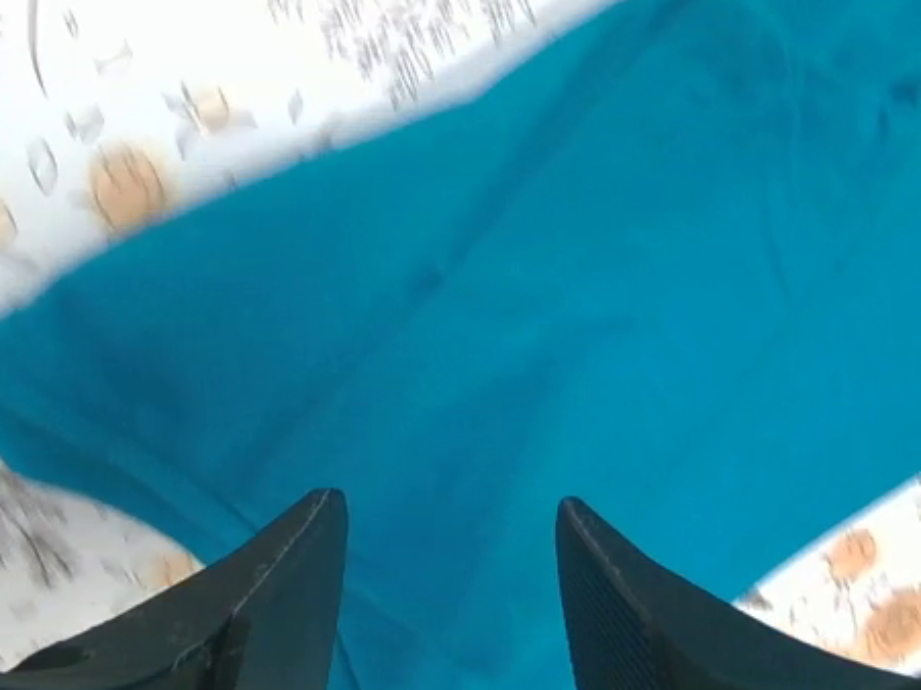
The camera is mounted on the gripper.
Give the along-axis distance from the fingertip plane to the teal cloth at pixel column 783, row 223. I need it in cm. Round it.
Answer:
about 10 centimetres
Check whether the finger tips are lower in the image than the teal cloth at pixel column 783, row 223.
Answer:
yes
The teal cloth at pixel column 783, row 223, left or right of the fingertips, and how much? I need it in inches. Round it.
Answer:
4 inches to the right
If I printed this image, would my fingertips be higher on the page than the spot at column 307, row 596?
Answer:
yes
